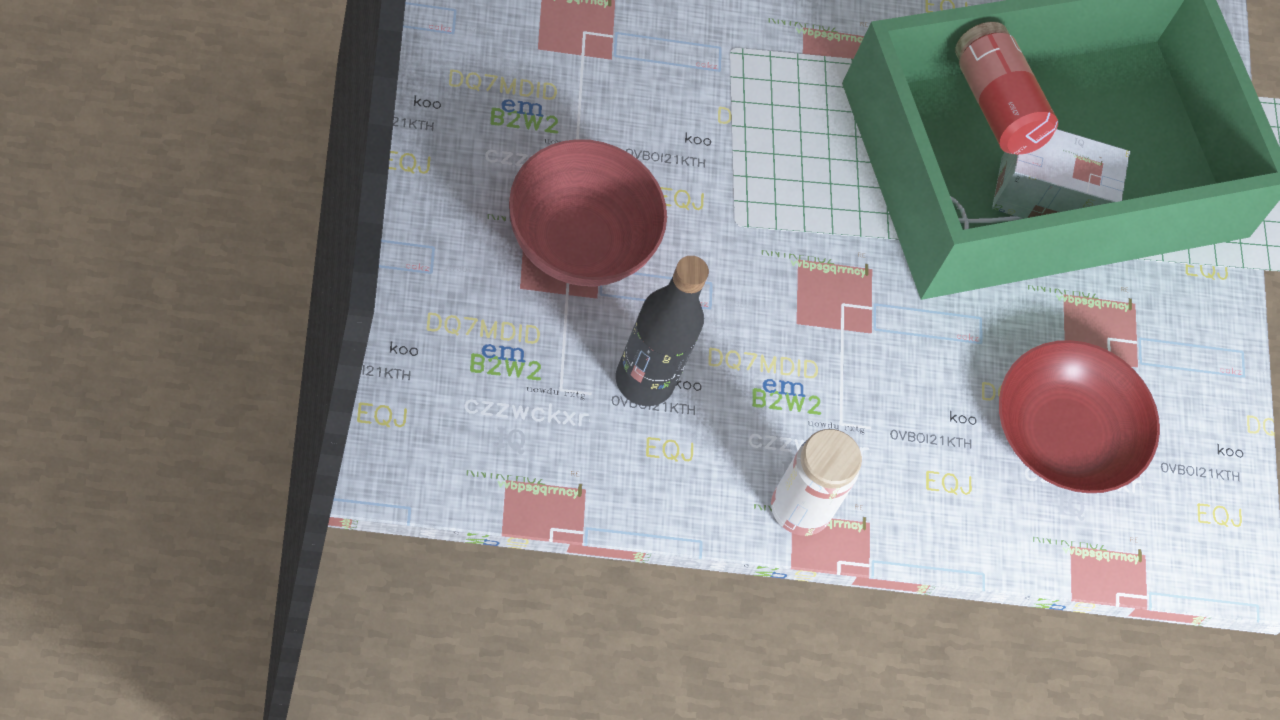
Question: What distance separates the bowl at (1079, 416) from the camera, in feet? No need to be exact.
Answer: Approximately 9 ft

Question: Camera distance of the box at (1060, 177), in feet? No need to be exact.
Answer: Approximately 9 ft

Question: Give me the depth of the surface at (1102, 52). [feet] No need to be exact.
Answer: Approximately 10 ft

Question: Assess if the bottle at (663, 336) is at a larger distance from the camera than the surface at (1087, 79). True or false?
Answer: False

